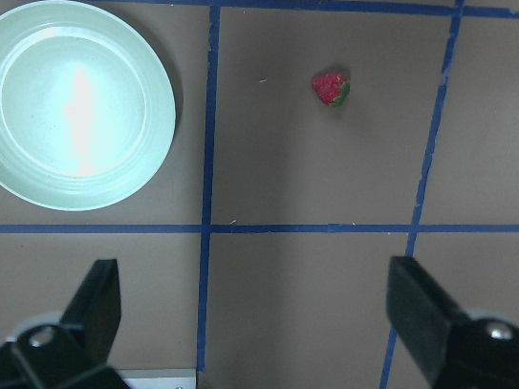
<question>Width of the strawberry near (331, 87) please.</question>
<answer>Roughly 0.033 m.</answer>
